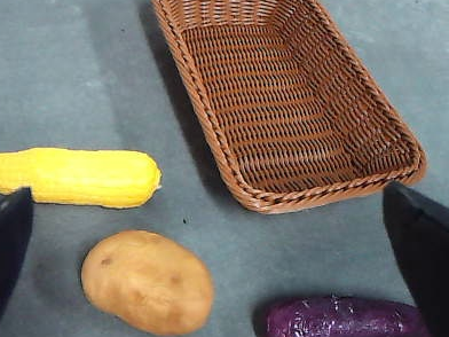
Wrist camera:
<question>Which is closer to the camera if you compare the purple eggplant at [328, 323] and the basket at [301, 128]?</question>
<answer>the purple eggplant</answer>
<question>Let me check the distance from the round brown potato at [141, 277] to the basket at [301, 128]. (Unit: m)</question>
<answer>0.257m</answer>
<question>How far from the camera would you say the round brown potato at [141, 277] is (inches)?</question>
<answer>13.5in</answer>
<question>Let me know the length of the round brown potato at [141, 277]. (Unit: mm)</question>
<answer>91mm</answer>
